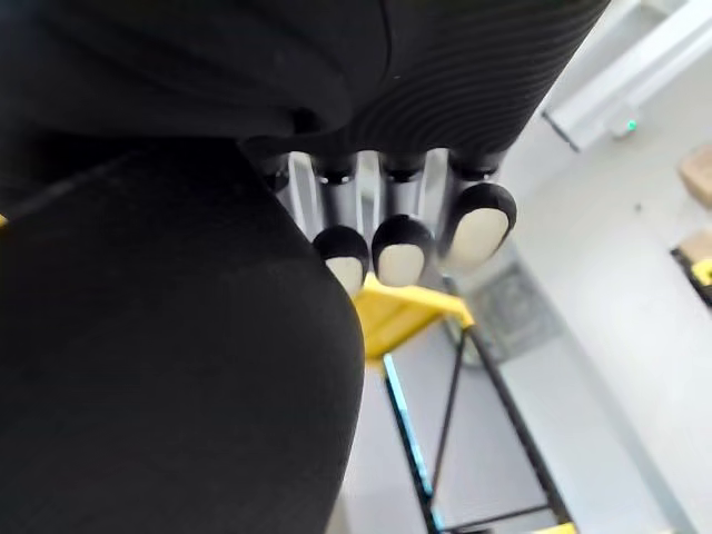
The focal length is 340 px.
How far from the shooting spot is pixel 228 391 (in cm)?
6.5

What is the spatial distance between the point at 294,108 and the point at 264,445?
0.066m

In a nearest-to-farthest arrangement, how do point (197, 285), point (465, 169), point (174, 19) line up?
point (174, 19) → point (197, 285) → point (465, 169)

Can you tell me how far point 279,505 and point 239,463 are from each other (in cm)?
1.5

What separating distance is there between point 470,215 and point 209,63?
9.1 cm

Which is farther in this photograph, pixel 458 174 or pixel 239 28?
pixel 458 174

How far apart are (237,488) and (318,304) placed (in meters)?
0.041

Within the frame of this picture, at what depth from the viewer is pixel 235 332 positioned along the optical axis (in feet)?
0.218

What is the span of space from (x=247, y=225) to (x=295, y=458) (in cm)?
5.3

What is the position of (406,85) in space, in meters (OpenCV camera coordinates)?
(0.012, -0.039, 0.066)

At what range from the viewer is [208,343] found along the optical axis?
0.063 metres

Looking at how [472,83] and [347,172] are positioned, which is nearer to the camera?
[472,83]

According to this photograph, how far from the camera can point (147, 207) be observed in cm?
6.2

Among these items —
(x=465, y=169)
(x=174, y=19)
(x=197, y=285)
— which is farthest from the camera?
(x=465, y=169)

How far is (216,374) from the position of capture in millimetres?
63

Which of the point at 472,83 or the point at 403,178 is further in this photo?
the point at 403,178

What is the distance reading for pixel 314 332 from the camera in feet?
0.263

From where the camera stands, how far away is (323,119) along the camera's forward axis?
0.064m

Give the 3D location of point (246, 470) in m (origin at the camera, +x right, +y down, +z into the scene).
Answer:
(-0.020, 0.037, 0.066)

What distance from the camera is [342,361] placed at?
0.285 feet

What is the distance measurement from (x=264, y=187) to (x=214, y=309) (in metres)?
0.032

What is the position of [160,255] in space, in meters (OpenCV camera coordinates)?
(-0.034, -0.005, 0.061)

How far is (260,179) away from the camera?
0.080 metres
